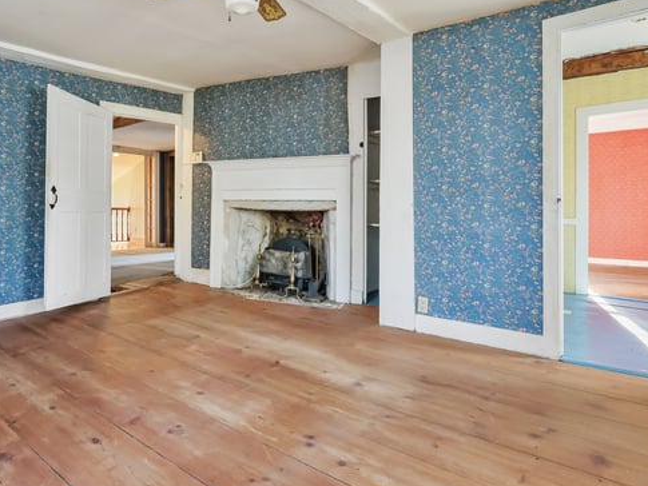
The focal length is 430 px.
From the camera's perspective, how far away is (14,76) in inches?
127

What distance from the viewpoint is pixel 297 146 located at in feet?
14.9

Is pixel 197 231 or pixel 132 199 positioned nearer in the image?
pixel 197 231

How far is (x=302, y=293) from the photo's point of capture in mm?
4597

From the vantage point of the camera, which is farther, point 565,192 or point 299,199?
point 565,192

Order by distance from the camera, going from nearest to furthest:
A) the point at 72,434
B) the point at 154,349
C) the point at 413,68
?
the point at 72,434
the point at 154,349
the point at 413,68

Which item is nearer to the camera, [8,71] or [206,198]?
[8,71]

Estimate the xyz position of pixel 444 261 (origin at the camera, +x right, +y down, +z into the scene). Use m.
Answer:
(0.87, 0.12, 3.44)

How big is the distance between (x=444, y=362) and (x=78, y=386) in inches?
85.4

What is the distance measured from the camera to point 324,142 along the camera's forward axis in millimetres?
4415

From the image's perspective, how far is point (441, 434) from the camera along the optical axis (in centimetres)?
198

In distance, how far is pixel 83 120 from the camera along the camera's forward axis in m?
3.53

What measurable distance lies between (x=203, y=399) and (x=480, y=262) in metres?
2.18

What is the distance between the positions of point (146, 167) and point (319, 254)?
659 cm

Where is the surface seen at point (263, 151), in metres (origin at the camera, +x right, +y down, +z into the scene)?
(-0.70, -1.03, 4.66)

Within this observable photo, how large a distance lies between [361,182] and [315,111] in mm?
899

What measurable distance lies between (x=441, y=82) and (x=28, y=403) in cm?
337

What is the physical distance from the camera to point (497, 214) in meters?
3.23

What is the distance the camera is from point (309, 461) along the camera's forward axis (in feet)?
5.57

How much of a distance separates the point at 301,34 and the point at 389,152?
1.18m

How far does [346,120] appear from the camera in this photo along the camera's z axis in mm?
4303

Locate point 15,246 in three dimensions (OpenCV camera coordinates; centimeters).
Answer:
(-274, 4, 336)

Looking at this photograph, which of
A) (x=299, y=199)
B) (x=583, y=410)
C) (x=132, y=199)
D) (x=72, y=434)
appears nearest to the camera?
(x=72, y=434)
